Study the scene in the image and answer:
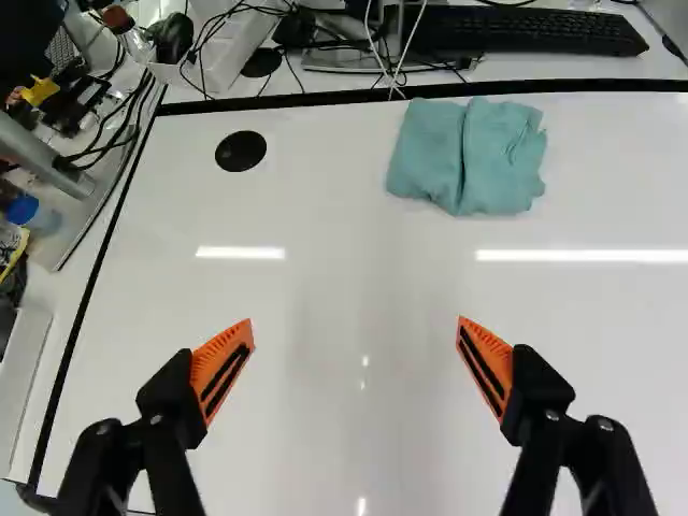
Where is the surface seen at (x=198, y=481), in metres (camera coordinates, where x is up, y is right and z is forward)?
(-0.235, -0.171, 0.275)

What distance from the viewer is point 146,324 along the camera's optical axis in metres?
0.343

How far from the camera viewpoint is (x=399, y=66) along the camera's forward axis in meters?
0.434

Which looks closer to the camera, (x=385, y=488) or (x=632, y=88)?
(x=385, y=488)

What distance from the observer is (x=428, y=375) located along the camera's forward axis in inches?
11.54

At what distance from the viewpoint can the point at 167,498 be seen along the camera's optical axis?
0.078 m

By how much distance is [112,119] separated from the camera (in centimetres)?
49.1

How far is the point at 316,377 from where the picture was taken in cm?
30.2

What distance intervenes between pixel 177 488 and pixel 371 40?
56.5cm

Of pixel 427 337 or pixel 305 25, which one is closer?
pixel 427 337

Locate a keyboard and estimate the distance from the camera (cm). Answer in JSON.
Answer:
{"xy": [538, 30], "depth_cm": 43.8}

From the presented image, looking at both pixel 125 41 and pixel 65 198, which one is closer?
pixel 65 198

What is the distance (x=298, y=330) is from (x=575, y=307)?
1.124 feet

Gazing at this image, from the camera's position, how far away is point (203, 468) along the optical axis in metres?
0.280

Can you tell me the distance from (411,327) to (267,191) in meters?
0.298

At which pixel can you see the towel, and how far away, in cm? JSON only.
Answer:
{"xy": [467, 157], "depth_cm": 36.7}

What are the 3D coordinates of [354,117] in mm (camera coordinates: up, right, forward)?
(262, 1, 445)

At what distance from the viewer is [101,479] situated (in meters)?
0.083

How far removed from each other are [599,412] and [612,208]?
0.273m
